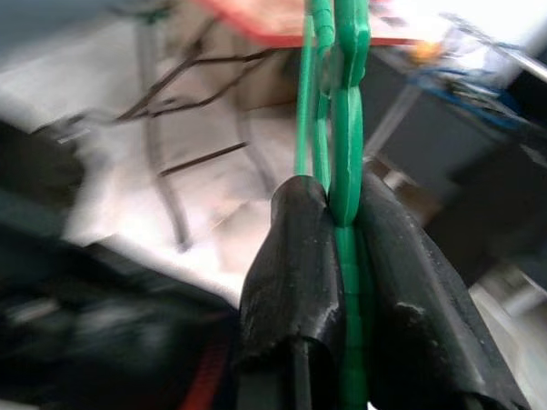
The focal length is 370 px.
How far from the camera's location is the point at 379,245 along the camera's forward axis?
63mm

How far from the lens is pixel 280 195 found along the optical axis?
0.263 feet

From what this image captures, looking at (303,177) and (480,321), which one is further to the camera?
(303,177)

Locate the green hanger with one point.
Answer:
(346, 124)

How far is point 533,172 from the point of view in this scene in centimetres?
84.4

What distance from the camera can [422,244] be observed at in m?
0.064

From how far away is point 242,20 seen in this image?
472 millimetres

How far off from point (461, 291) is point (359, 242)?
0.060 feet

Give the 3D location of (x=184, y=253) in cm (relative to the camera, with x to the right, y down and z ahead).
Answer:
(-23.2, 12.7, 96.5)

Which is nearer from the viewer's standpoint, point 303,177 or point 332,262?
point 332,262

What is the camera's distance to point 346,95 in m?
0.068

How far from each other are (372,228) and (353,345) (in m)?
0.020

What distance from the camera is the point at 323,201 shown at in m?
0.075

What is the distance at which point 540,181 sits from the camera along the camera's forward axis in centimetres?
84.3

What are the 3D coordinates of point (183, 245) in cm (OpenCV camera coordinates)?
(-24.1, 10.7, 98.1)

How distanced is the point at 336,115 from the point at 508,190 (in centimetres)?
96.6

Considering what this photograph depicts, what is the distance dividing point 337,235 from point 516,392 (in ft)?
0.125
